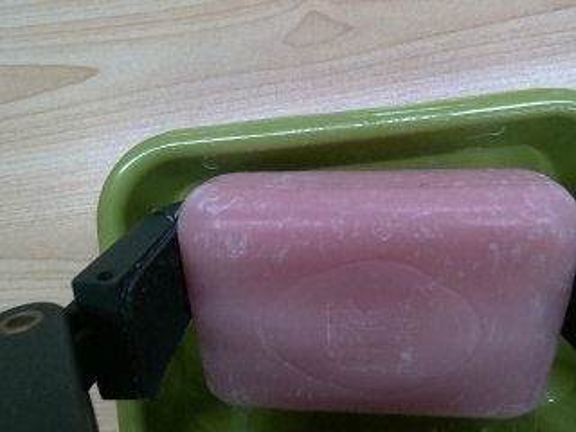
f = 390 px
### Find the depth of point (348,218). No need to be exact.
roughly 70 millimetres

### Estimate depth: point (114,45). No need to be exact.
roughly 135 millimetres

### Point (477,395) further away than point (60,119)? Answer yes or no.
no

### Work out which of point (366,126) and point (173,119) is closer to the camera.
point (366,126)

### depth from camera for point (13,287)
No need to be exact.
roughly 137 millimetres

